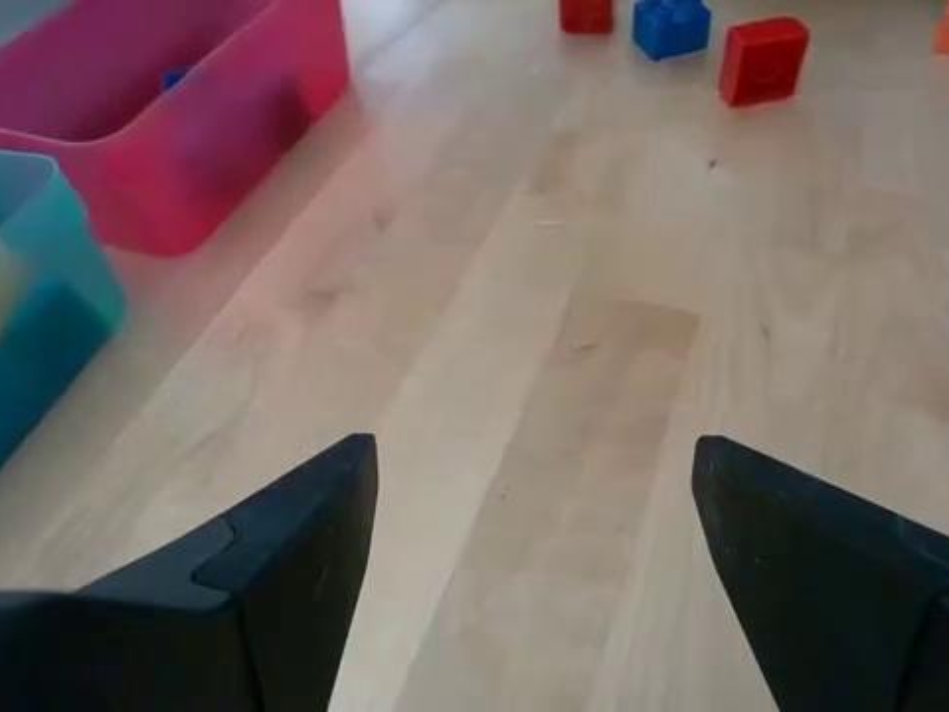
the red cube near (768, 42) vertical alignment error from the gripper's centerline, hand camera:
Up by 9.4 cm
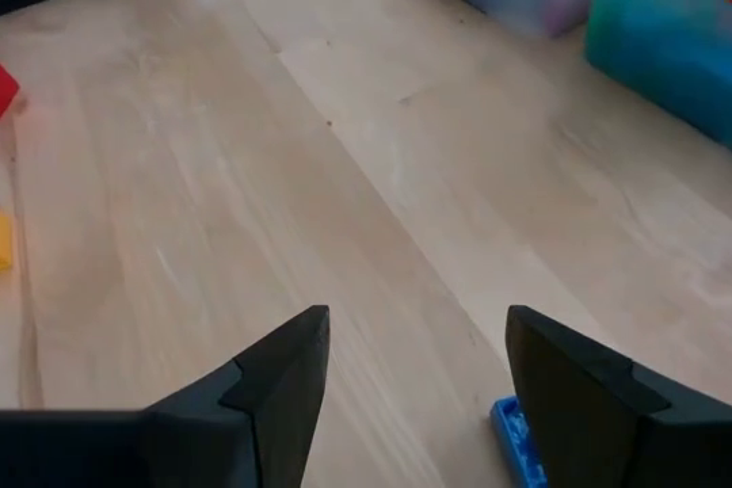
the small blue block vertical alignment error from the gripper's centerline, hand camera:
Down by 6.2 cm
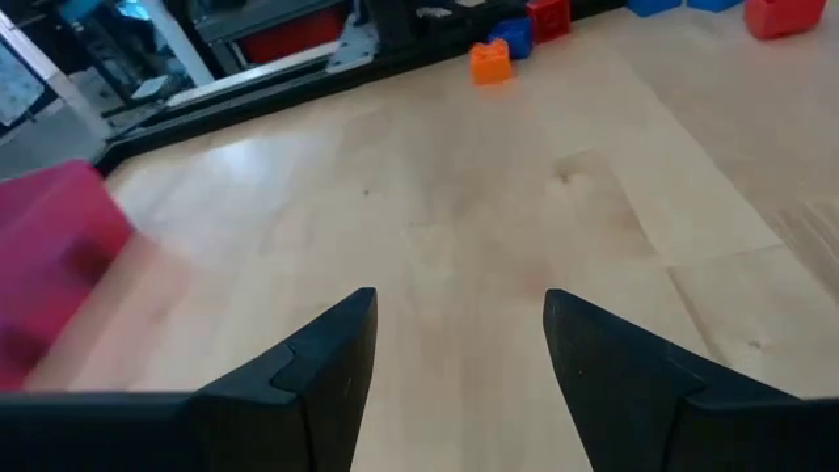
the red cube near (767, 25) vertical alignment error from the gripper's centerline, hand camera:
Up by 9.3 cm
